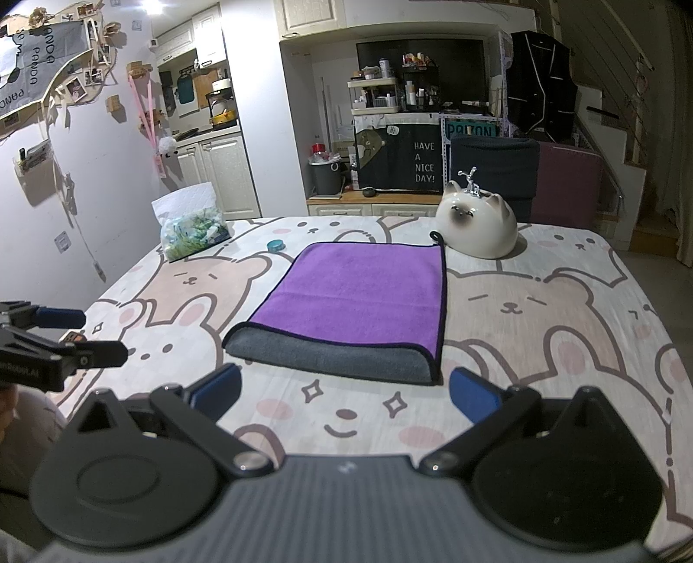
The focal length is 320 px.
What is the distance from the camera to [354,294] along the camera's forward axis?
20.59 inches

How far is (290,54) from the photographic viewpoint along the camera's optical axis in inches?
71.53

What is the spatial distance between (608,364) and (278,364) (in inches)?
18.23

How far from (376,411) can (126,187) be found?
118.7cm

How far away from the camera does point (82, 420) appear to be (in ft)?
0.20

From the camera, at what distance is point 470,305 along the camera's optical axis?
473mm

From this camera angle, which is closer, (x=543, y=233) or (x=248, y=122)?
(x=543, y=233)

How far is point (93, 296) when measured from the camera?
2.860ft

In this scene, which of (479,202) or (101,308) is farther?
(101,308)

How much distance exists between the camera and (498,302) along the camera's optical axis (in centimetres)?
46.6

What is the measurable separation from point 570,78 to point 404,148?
1.28 metres

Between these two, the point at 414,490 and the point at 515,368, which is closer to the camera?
the point at 414,490

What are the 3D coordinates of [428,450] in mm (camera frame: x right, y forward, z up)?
(86, 299, -162)

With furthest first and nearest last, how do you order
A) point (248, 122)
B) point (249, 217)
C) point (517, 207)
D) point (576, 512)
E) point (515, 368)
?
point (249, 217) → point (248, 122) → point (517, 207) → point (515, 368) → point (576, 512)

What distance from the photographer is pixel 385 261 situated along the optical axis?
1.939ft

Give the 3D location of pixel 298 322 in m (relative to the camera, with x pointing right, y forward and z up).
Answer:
(-0.072, 0.482, -0.042)

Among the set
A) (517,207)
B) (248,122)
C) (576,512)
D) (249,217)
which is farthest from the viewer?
(249,217)

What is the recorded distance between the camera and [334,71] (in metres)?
2.10

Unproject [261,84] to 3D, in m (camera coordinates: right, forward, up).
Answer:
(-0.597, 1.879, 1.493)

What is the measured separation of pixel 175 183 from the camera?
1215 millimetres

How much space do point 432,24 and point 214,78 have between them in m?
1.96

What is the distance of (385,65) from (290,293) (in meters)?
1.99

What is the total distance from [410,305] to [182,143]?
2734mm
